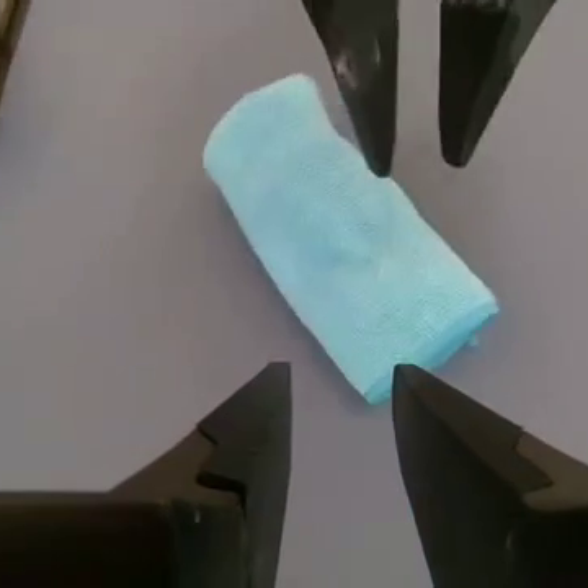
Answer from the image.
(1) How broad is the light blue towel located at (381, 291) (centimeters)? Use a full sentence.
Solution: The light blue towel located at (381, 291) is roughly 7.4cm across.
